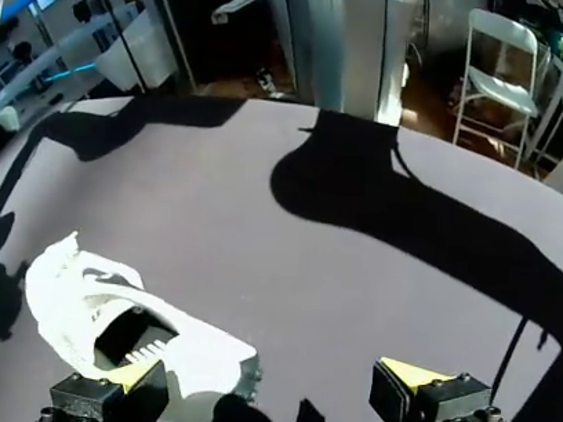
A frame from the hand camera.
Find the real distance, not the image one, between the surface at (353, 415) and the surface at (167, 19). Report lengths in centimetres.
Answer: ~204.7cm
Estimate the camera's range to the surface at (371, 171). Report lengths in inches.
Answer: Roughly 13.4in from the viewpoint.
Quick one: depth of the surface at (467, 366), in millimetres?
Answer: 196mm or so.
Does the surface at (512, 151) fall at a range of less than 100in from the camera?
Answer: yes
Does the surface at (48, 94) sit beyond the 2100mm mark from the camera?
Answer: yes
